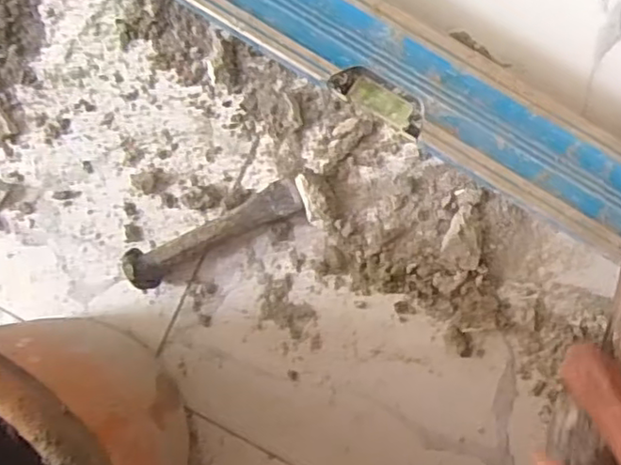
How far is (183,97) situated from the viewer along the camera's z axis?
1.387 feet

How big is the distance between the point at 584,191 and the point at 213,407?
27.3 cm

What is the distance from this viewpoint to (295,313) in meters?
0.42

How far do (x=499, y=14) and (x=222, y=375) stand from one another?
286 mm

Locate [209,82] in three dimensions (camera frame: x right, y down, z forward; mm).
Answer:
(-62, -95, 417)

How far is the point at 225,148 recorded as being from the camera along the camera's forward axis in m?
0.42

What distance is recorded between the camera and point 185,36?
416mm

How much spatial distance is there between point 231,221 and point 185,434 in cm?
14.0

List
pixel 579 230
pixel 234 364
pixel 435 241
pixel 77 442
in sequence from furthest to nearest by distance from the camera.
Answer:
pixel 234 364
pixel 435 241
pixel 579 230
pixel 77 442

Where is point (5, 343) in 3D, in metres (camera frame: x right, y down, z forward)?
(-0.147, 0.053, 0.349)

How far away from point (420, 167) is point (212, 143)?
13.3cm

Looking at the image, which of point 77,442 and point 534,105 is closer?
point 77,442

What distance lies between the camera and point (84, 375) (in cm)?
35.7

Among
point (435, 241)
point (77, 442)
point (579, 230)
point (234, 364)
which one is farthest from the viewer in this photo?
point (234, 364)

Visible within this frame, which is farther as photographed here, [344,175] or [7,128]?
[7,128]

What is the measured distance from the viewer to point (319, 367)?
0.42 meters

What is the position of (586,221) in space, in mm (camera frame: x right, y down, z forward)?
(153, -6, 339)

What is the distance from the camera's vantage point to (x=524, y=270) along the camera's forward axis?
1.258ft

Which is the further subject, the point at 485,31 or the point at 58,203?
the point at 58,203

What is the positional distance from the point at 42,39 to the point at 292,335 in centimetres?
24.7

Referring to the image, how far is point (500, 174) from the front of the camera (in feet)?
1.14

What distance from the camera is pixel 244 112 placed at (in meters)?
0.41

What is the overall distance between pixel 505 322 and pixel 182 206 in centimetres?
21.7
